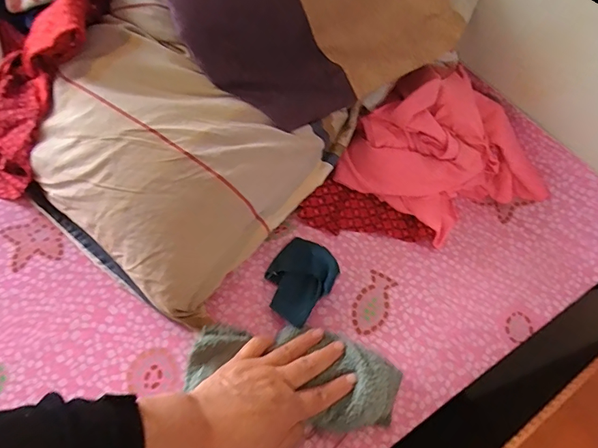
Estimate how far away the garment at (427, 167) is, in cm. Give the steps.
Edge pixels: (417, 71), (538, 201)
Real size: about 21.8 cm
Size in the image = sqrt((538 - 417)^2 + (201 - 71)^2) = 178 px
Focal length: about 420 px
Distance = focal length * real size / size in the image = 420 * 21.8 / 178 = 51.4 cm
